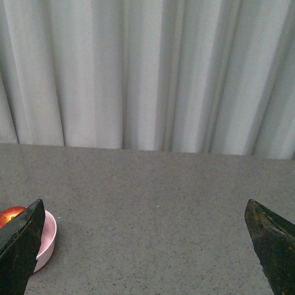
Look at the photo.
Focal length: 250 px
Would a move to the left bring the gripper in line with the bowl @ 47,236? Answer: yes
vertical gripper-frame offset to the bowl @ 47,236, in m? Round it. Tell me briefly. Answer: A correction of 0.27 m down.
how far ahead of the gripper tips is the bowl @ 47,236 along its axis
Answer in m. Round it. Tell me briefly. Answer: Looks like 0.22 m.
